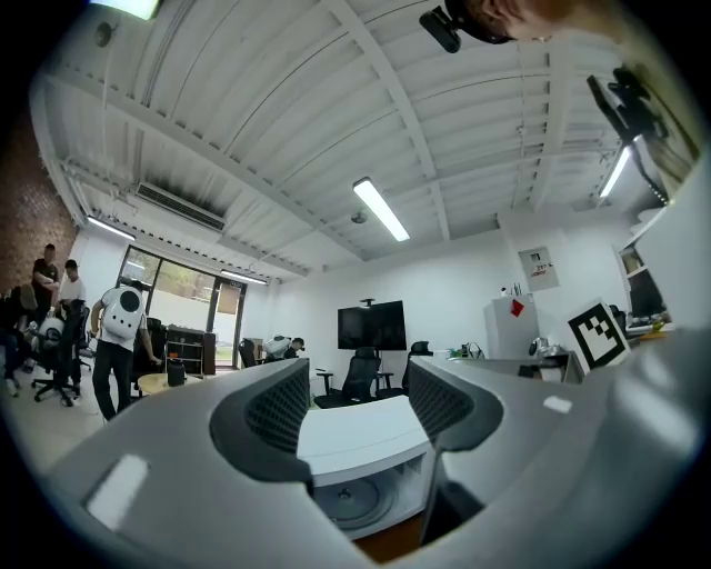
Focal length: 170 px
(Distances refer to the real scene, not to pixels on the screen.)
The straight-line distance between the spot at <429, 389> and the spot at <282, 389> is 69 mm.
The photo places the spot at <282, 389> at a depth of 62 mm.
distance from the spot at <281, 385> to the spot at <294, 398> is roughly 15 mm
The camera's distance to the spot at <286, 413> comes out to 62 mm.
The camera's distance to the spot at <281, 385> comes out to 62 mm.
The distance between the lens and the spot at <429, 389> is 69 mm.
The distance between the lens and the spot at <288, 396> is 65 mm.
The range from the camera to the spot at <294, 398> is 69 mm.
